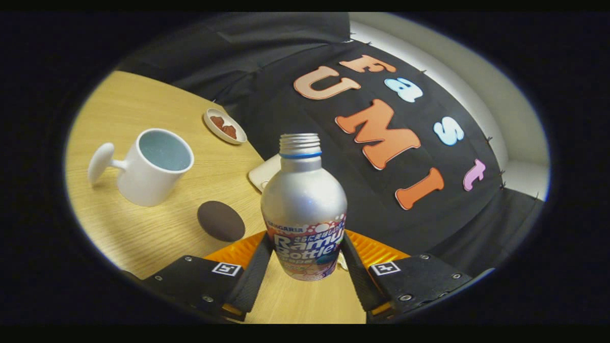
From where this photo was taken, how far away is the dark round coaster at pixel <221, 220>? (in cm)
It's roughly 26 centimetres from the lens.
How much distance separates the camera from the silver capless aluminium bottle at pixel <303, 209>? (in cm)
I'd say 10 centimetres.
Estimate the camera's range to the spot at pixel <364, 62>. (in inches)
Roughly 26 inches.
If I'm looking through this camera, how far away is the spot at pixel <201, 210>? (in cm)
It's about 23 centimetres away.
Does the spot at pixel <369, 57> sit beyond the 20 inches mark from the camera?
yes
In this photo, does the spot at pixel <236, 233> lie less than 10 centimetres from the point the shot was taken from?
no
